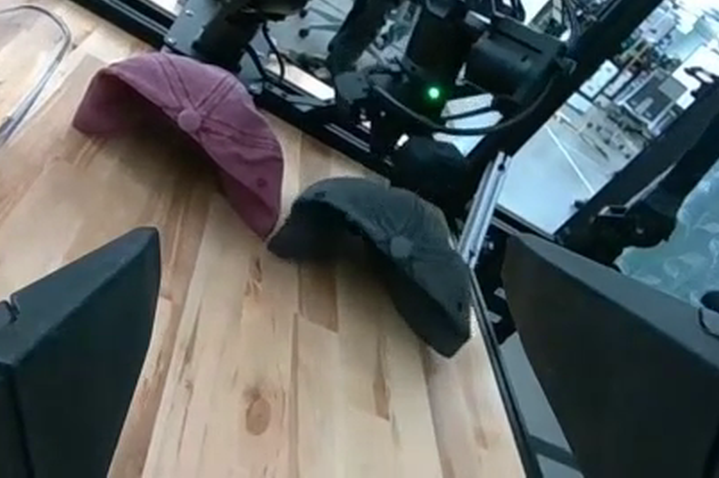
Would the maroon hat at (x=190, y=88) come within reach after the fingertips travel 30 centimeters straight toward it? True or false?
False
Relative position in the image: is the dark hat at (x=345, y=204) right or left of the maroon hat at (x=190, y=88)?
right
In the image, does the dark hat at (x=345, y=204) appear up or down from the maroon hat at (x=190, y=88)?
down
